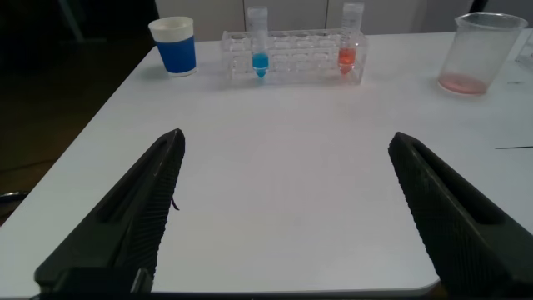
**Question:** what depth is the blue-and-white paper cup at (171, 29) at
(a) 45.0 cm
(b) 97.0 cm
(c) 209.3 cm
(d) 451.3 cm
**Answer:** a

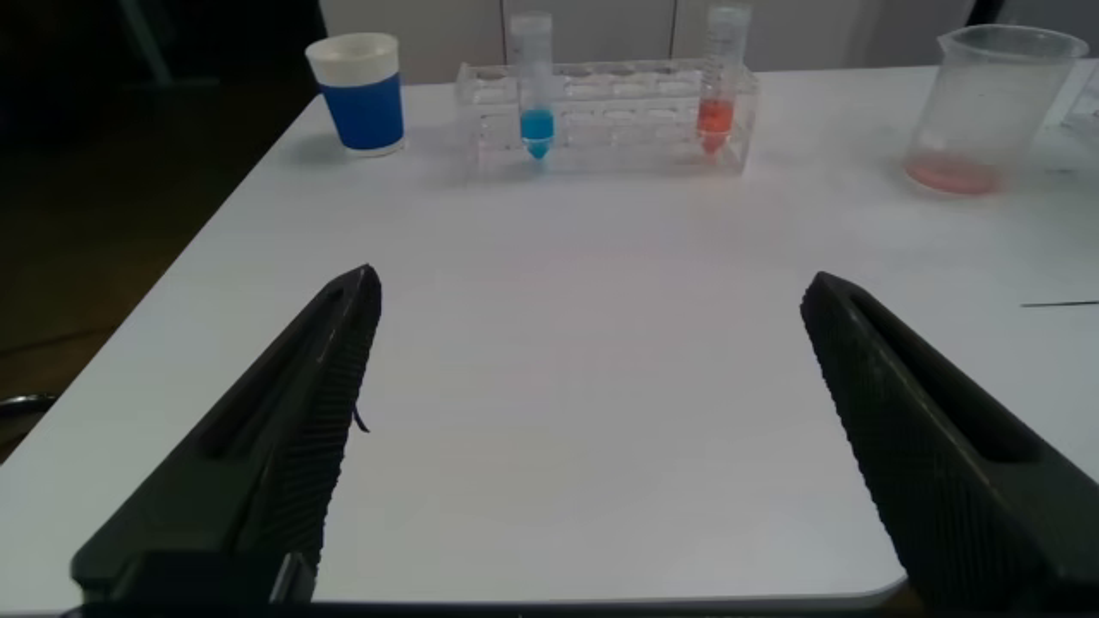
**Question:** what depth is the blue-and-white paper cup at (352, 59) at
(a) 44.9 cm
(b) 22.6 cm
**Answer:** a

